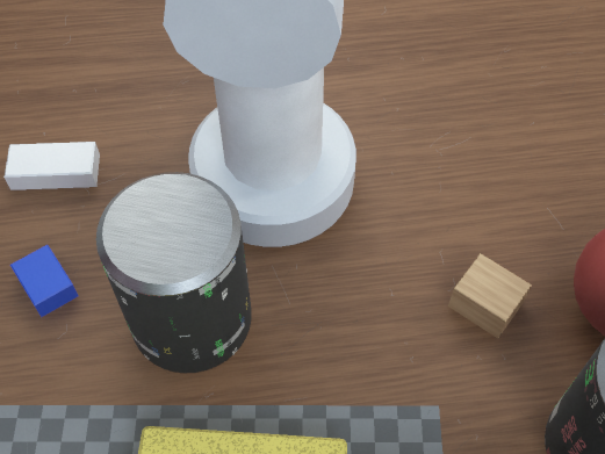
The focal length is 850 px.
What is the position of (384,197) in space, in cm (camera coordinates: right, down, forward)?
(5.6, -2.0, 57.6)

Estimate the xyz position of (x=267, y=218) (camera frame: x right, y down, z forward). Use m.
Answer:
(-0.022, -0.005, 0.528)

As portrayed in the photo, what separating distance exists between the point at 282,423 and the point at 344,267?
0.11 meters

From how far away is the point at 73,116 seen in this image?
613mm

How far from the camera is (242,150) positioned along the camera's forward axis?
1.671 feet

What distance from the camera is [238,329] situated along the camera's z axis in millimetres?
494

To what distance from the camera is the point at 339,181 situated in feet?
1.77

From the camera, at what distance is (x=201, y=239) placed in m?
0.43

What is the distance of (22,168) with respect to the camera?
0.57 metres

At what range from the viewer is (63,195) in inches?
22.74

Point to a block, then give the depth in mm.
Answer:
(52,165), 570 mm

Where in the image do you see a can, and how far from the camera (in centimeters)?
[178,269], 42.2 centimeters

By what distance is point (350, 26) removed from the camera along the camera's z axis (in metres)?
0.66
